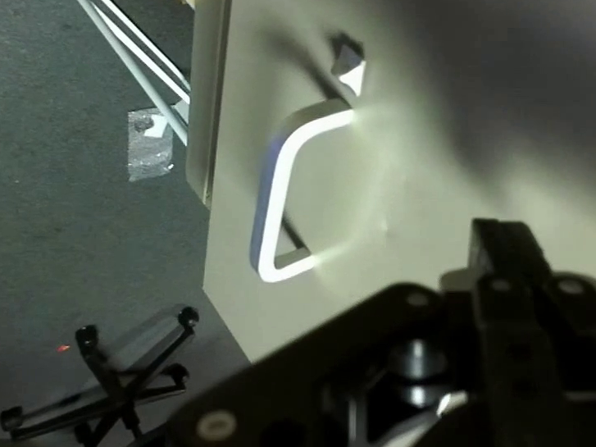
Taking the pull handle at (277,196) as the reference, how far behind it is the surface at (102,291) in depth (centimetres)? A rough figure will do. 196 cm
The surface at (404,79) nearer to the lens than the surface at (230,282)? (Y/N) Y
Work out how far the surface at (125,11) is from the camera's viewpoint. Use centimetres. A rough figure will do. 152 cm
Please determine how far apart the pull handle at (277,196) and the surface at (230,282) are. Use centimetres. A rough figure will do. 16 cm
